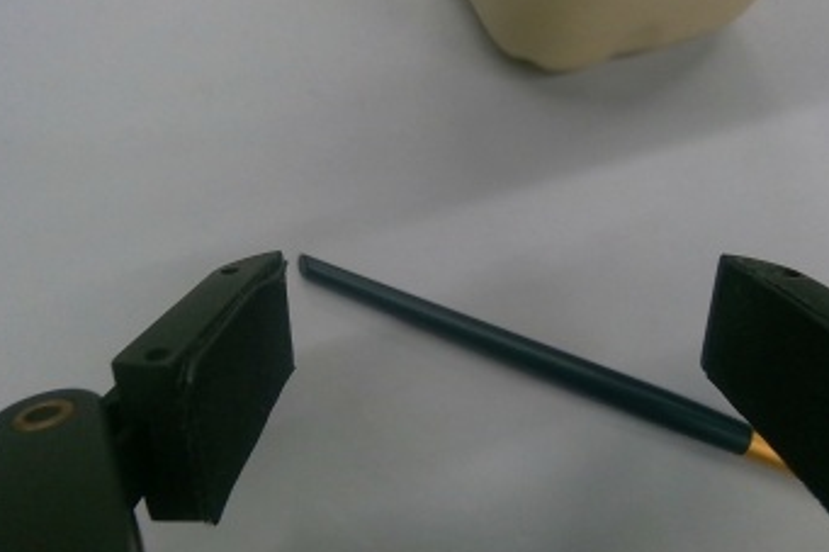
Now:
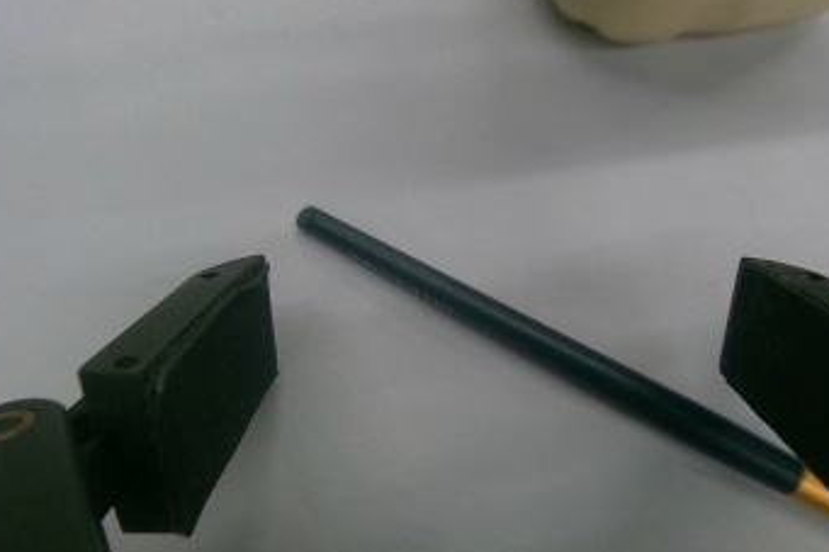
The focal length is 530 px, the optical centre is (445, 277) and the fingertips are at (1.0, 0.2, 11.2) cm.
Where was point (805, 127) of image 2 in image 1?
[729, 125]
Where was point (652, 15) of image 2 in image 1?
[582, 44]
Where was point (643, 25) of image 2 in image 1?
[575, 54]
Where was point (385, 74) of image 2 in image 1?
[356, 124]
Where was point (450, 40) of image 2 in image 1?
[411, 87]
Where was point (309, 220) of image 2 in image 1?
[305, 266]
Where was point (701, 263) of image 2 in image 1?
[642, 260]
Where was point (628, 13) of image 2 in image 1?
[561, 45]
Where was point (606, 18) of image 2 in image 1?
[543, 51]
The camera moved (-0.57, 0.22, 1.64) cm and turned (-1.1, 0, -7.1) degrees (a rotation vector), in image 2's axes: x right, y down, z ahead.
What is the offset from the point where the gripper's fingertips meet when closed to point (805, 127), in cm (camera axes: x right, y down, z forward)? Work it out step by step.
Match in image 1: (729, 125)
Lens distortion: small
With the camera's turn undone = (729, 125) rotated by (1.1, 0, 7.1) degrees = (748, 151)
Disparity in x = 748 - 805 = -57 px
Pixels from centre = 748 - 445 = 303 px
Depth = (focal length * move right - pixels from centre * move ahead) / disparity = (530 * (-0.57) - 303 * 1.64) / (-57) = (-302.1 - 496.92) / (-57) = -799.02 / (-57) = 14.0 cm
Right of the camera ≈ 9.7 cm
Down from the camera ≈ -4.0 cm
From the fingertips = (right, down, depth) - fingertips = (9.7, -4.0, 14.0) - (1.0, 0.2, 11.2) = (8.7, -4.2, 2.8) cm
Would the fingertips close on that exact spot? no
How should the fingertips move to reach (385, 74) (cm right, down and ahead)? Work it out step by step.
Match in image 1: (356, 124)
Lens distortion: small
With the camera's turn undone = (356, 124) rotated by (1.1, 0, 7.1) degrees = (376, 103)
Disparity in y = 103 - 74 = 29 px
Pixels from centre = 103 - 277 = -174 px
Depth = (focal length * move down - pixels from centre * move ahead) / disparity = (530 * 0.22 - (-174) * 1.64) / 29 = (116.6 - (-285.36)) / 29 = 401.96 / 29 = 13.9 cm
Right of the camera = (x - centre x) * depth / focal length = (385 - 445) * 13.9 / 530 = -1.6 cm
Down from the camera = (y - centre y) * depth / focal length = (74 - 277) * 13.9 / 530 = -5.3 cm
From the fingertips = (right, down, depth) - fingertips = (-1.6, -5.3, 13.9) - (1.0, 0.2, 11.2) = (-2.6, -5.5, 2.7) cm
Would the fingertips close on that exact spot? no
